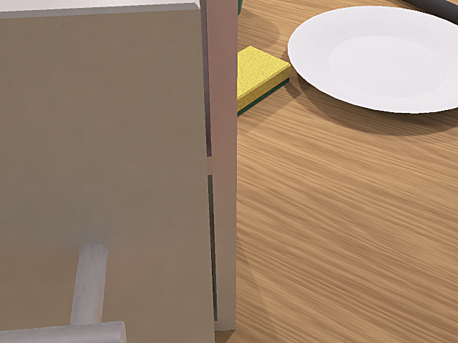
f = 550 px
- By what amount is pixel [440, 64] deeper than pixel [245, 194]?
- approximately 163 mm
- What is the distance between pixel [275, 46] and the plate at [380, 58], measured point to point?
- approximately 139 mm
- How do the plate at [380, 58] and pixel [65, 259] compare, which is closer to the camera?
- pixel [65, 259]
- What's the spatial distance between pixel [280, 86] and pixel [440, 64]?
- approximately 213 mm
- Can you tell how far pixel [452, 26] is from the camera?
- approximately 739 mm
